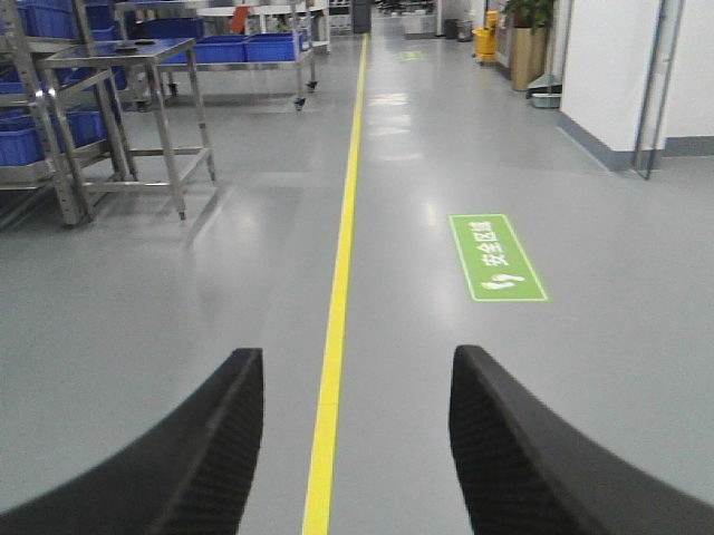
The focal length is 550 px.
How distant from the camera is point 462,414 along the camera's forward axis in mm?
99

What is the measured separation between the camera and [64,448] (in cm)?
145.8

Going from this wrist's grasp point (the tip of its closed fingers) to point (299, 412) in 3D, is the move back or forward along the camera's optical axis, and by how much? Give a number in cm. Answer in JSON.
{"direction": "forward", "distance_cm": 129.4}

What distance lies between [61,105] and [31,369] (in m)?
1.361

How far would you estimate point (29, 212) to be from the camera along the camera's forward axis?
9.574 feet

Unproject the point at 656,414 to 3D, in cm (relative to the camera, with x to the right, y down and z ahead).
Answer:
(74.2, 40.7, 137.5)

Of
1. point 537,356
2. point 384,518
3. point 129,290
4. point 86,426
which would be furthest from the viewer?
point 129,290

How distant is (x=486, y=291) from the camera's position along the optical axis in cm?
206.9

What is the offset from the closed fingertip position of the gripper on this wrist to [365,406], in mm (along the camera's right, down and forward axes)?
(23, 377, 1313)

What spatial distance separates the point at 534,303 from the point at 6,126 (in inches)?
98.24

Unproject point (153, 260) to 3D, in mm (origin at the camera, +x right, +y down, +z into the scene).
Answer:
(-876, 44, 2386)

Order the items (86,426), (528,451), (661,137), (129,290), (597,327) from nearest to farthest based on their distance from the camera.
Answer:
(528,451), (86,426), (597,327), (129,290), (661,137)

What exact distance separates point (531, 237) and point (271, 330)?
124.7 centimetres

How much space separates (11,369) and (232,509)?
6.574 ft

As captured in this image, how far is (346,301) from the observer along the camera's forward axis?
2040 mm

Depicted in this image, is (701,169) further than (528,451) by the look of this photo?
Yes

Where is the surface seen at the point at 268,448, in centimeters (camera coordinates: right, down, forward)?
(-20.8, 46.9, 130.4)

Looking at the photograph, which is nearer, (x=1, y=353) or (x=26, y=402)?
(x=26, y=402)

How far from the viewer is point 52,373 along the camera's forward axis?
5.687ft

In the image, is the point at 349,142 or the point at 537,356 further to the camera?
the point at 349,142

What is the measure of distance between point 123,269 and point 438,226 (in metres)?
1.403

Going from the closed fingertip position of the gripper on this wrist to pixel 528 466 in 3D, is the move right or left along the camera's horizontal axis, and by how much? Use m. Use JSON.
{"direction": "right", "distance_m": 0.026}

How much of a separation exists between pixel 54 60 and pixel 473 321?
82.78 inches

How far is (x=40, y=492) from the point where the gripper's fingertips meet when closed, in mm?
1541

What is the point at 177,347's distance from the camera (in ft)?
6.008

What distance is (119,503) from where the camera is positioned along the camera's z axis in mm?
65

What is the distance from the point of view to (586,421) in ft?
4.488
